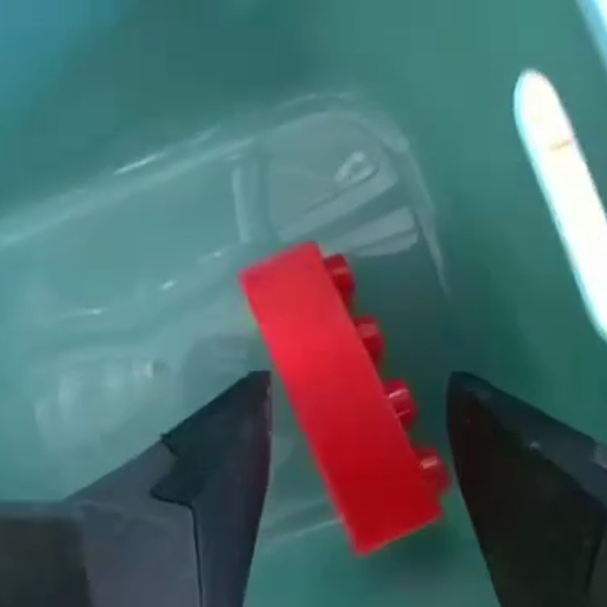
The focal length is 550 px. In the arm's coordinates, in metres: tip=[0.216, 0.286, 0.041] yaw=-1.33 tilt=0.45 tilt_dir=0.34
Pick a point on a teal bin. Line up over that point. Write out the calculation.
Teal bin: pixel (44, 159)
Going straight down, the gripper lands at: (354, 399)
Gap right in the picture ≈ -0.079 m
Gap up in the picture ≈ 0.061 m
Picture right, in the arm's axes = (cos(yaw), sin(yaw)) = (cos(-1.33), sin(-1.33)) = (0.238, -0.971)
Picture up, in the arm's axes = (-sin(yaw), cos(yaw)) = (0.971, 0.238)
Move = gap right × picture right + gap up × picture up = -0.079 × (0.238, -0.971) + 0.061 × (0.971, 0.238) = (0.040, 0.091) m
New position = tip + move = (0.216, 0.286) + (0.040, 0.091) = (0.256, 0.377) m
Length of the move = √(0.040² + 0.091²) = 0.099 m
Lined up before moving (within 0.02 m)? 0.099 ≥ 0.02, so no
